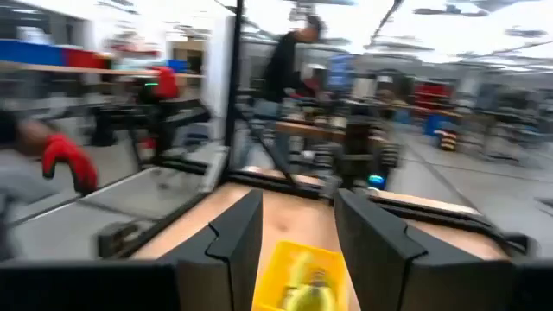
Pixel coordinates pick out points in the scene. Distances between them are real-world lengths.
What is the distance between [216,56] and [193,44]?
1.759 ft

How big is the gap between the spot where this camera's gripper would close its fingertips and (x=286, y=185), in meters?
0.718

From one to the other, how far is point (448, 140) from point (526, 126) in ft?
4.199

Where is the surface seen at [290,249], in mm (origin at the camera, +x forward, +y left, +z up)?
(464, -26, -157)

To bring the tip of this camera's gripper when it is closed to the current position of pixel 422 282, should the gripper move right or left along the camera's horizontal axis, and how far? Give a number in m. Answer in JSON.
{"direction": "right", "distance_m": 0.018}

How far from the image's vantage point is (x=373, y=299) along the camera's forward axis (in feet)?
0.244

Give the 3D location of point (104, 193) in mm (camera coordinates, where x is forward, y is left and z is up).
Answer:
(2492, 1521, -347)

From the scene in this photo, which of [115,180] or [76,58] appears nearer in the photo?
[115,180]

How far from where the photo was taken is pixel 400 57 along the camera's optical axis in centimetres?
514.5

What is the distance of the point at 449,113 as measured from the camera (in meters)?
5.275

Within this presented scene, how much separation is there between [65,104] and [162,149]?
327.1cm

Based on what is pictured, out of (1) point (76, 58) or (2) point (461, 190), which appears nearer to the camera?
(1) point (76, 58)

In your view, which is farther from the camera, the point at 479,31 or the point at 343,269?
the point at 479,31

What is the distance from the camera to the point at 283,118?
7.434 feet

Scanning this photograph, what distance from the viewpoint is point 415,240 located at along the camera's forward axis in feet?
0.215

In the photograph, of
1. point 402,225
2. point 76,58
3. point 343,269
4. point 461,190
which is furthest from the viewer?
point 461,190

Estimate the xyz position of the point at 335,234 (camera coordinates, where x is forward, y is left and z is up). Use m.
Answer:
(0.623, -0.135, -0.179)

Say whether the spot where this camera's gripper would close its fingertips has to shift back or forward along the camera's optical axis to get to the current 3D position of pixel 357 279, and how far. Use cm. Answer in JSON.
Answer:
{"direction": "back", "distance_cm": 2.5}

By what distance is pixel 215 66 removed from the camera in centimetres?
509.5

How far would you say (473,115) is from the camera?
5.215 meters

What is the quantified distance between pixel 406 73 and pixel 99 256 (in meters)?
5.738

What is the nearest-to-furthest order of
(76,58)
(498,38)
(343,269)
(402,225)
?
(402,225)
(343,269)
(76,58)
(498,38)

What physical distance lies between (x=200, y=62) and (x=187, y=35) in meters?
0.515

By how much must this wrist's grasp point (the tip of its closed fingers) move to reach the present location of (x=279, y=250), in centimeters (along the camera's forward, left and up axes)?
(34.5, 0.3, -13.8)

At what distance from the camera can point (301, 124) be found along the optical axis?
6.904ft

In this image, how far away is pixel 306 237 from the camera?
0.598 m

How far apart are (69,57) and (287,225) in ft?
11.856
